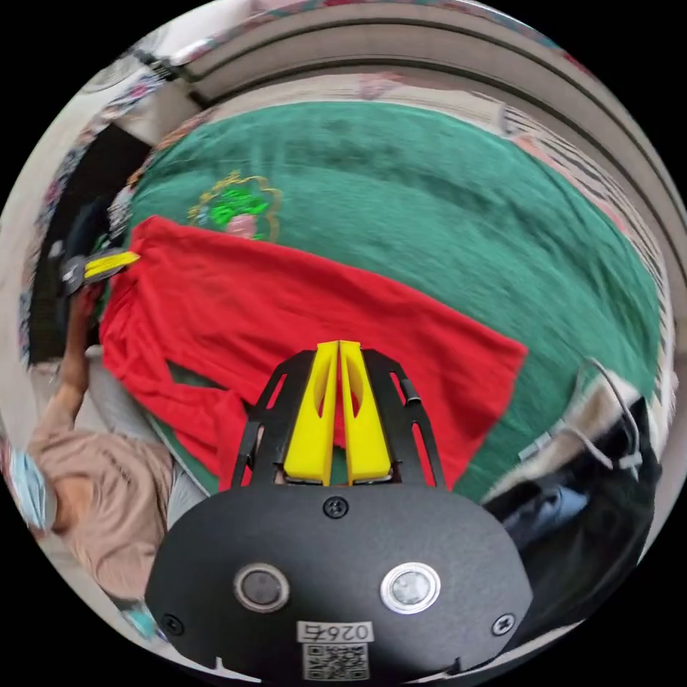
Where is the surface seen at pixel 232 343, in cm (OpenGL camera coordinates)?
(-16.2, 0.1, -27.9)

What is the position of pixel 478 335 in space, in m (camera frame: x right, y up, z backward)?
(0.147, 0.010, -0.200)

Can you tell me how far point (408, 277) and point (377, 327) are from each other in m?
0.07

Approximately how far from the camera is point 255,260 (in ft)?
0.92

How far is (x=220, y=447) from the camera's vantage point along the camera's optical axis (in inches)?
8.85

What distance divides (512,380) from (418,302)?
0.462 ft

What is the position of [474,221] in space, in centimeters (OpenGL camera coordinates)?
(17.2, 16.2, -22.0)

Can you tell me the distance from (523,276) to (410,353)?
0.18 metres

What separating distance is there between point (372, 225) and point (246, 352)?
0.24 metres

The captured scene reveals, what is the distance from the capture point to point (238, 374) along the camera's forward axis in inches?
10.97

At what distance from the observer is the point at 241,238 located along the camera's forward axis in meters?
0.29

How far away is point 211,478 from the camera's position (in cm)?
29.3

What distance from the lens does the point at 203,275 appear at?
31.7 centimetres

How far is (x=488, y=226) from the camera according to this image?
21.4 centimetres

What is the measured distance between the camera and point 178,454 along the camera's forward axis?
0.32 metres

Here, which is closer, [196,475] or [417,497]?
[417,497]

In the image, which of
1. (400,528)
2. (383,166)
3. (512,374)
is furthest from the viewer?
(383,166)

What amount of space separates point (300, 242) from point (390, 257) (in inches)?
4.90

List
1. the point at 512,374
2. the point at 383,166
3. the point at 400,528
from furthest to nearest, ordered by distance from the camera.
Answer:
the point at 383,166 > the point at 512,374 > the point at 400,528

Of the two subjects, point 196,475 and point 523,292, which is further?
point 196,475

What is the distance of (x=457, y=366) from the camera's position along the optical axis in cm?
20.6

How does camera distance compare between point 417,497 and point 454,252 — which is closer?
point 417,497

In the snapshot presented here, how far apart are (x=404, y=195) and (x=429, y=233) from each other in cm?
7.0
